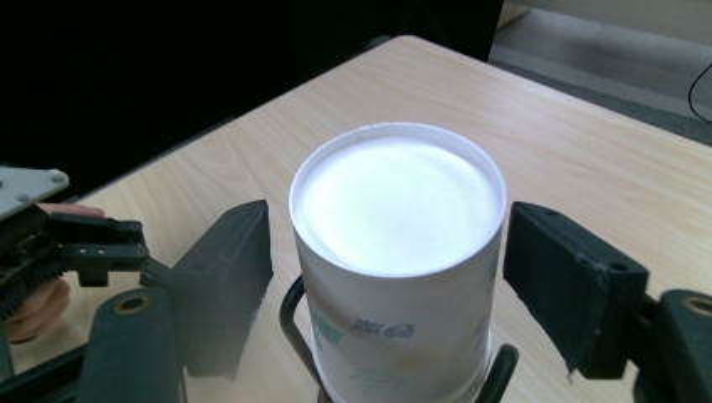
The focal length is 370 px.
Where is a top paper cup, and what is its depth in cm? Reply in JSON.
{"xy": [395, 277], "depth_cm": 8.4}
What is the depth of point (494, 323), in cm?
25.9
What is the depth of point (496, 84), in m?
0.454
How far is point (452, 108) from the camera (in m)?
0.433
